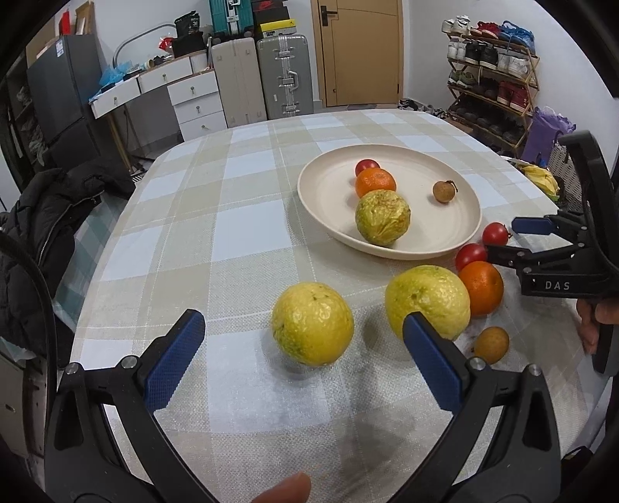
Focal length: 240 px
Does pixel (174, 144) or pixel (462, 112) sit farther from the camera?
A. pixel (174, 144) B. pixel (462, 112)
A
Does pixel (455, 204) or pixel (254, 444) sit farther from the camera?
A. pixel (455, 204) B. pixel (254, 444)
A
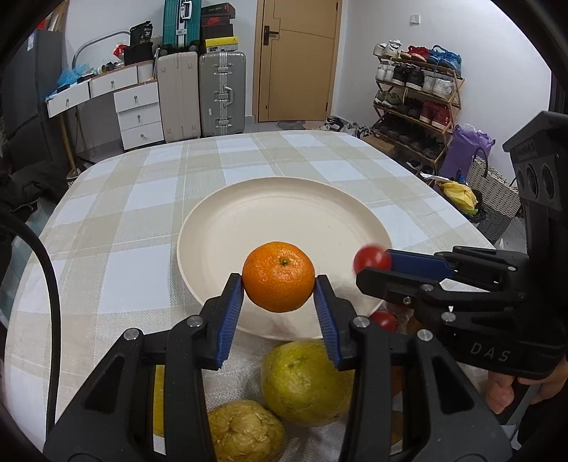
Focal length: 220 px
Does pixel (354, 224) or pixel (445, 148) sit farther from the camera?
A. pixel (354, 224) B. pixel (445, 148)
B
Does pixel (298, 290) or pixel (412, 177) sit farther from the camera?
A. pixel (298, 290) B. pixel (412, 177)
B
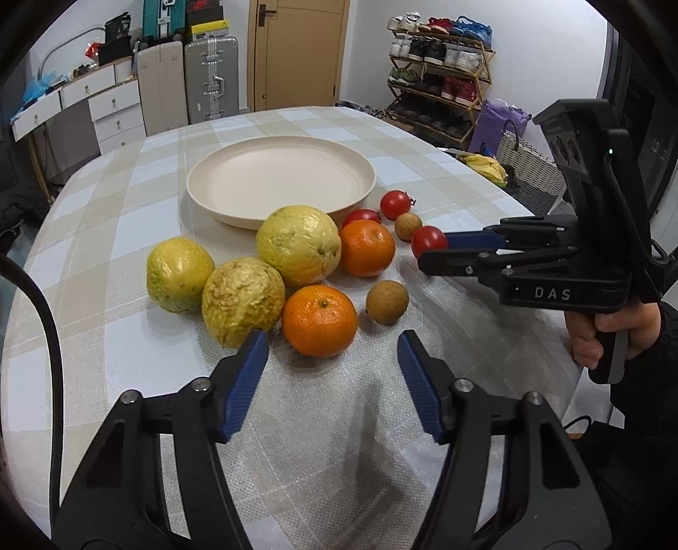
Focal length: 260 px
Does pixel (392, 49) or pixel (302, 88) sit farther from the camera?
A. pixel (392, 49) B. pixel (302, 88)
B
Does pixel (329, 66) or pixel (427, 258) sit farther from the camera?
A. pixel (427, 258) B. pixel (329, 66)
B
